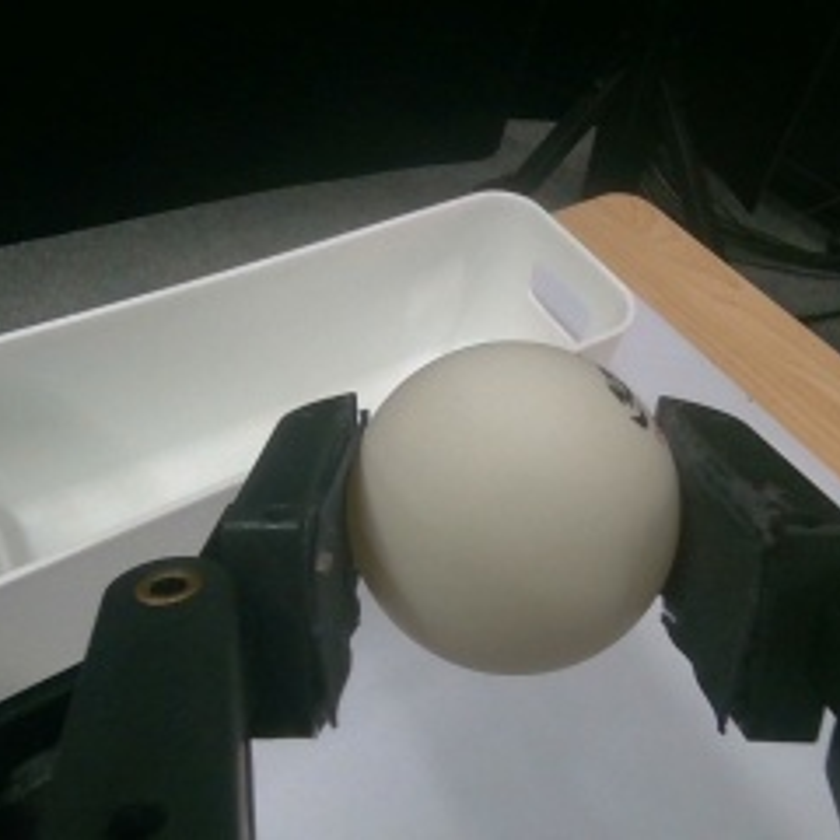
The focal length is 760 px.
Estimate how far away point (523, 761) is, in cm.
27.8
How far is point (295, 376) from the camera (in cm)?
35.3
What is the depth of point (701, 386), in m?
0.405
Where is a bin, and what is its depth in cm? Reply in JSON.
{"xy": [215, 351], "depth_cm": 31.6}
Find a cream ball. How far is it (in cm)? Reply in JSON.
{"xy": [512, 509], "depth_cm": 7.9}
